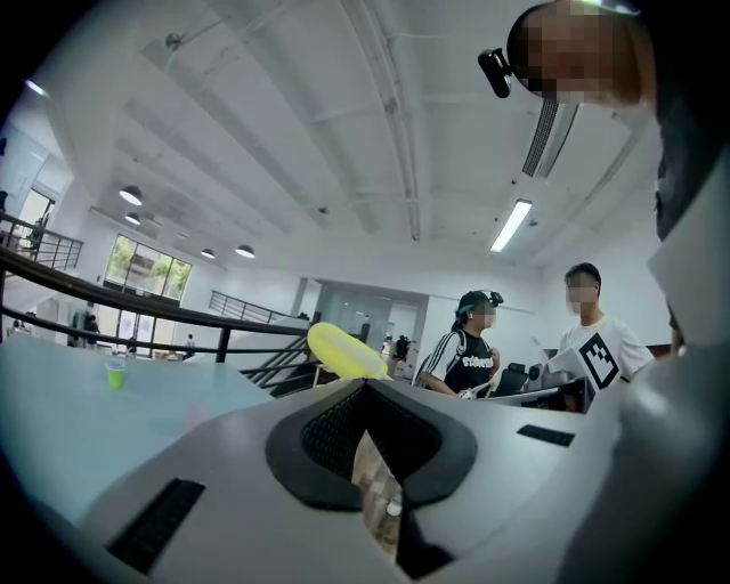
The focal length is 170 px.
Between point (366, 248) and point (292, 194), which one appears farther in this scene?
point (366, 248)

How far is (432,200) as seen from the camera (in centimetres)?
259.7

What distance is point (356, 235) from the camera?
14.391 feet

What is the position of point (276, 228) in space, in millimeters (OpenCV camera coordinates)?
(-2662, -1960, 4744)

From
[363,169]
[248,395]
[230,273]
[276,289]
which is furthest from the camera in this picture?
[230,273]

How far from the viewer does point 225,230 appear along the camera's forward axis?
4.931 m

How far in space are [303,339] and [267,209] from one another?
363.0 cm

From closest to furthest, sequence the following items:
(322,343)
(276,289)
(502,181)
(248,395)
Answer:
(322,343), (248,395), (502,181), (276,289)

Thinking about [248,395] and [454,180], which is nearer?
[248,395]

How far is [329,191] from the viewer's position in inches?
129.42

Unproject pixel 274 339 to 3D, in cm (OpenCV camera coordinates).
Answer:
(-180.2, 93.4, 317.4)

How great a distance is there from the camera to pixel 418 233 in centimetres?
358.4

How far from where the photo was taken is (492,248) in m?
2.469

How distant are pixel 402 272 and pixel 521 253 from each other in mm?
2778

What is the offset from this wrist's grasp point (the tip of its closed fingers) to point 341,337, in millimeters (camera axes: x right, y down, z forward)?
(-32, -5, 73)

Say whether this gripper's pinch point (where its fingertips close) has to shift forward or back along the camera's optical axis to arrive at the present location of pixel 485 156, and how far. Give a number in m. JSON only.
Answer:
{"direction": "forward", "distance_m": 1.497}

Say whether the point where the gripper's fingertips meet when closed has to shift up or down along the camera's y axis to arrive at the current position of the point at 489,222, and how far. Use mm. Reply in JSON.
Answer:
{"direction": "up", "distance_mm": 1367}

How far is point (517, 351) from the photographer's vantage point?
8.984 ft

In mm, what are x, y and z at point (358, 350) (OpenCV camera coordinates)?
(-6, 59, 171)

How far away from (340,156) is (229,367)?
124.71 inches

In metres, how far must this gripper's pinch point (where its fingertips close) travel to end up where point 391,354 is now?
5.485

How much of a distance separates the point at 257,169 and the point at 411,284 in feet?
13.470

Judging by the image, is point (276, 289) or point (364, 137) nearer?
point (364, 137)

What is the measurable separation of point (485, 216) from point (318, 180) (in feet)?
10.641

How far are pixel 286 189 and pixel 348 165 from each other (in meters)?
1.555

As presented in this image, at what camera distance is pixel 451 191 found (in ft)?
7.871

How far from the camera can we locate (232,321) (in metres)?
1.034
